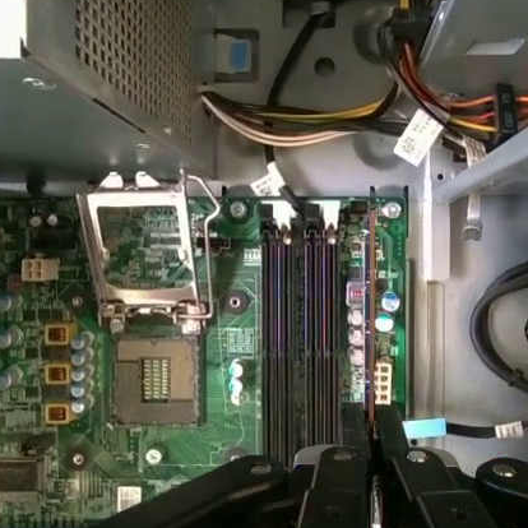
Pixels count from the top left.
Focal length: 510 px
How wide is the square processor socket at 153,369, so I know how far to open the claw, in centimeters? 3.9 cm
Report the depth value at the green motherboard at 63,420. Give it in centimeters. 23.0 cm
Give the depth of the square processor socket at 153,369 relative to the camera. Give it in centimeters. 23.6 cm
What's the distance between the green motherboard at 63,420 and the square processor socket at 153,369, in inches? 1.8 in
